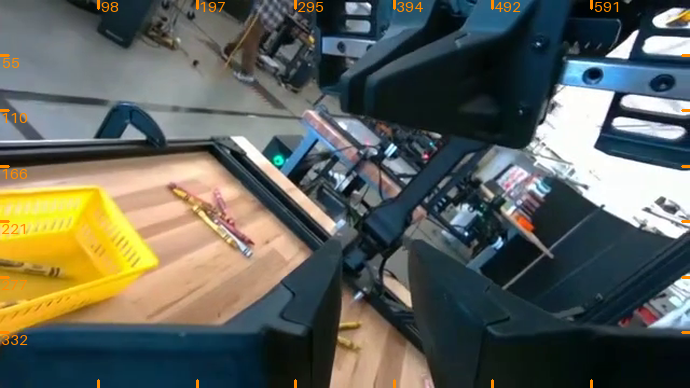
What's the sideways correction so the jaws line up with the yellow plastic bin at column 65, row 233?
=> left by 303 millimeters
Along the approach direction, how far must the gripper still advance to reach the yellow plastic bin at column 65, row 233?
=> 226 millimeters
